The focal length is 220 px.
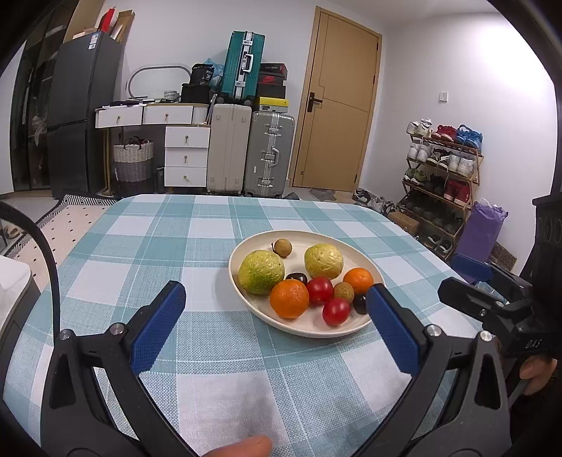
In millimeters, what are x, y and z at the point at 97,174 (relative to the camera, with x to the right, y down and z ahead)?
(-1506, -381, 1339)

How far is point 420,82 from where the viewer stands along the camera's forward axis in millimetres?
1429

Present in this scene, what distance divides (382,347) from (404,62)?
8.609ft

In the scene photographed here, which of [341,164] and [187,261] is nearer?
[187,261]

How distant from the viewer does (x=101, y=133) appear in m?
1.243

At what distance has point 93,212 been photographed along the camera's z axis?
115.3 centimetres

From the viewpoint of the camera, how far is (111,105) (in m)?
1.123

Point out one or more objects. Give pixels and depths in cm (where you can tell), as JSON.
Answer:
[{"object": "table", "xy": [176, 246], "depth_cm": 29.3}, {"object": "shoe rack", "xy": [443, 183], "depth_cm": 129.0}, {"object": "cream plate", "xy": [244, 251]}]

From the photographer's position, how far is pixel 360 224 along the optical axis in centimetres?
48.3

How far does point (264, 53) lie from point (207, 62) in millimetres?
580

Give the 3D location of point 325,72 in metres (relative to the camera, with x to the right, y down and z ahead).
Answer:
(0.527, -1.544, 1.837)

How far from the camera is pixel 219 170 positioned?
1.592 m

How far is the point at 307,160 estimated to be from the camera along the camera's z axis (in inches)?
88.71

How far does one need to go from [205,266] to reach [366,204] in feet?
6.924

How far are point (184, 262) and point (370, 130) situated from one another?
2.619m

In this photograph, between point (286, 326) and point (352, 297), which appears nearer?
point (286, 326)

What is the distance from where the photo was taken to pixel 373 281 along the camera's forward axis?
0.256m

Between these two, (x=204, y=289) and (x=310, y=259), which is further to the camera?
(x=310, y=259)
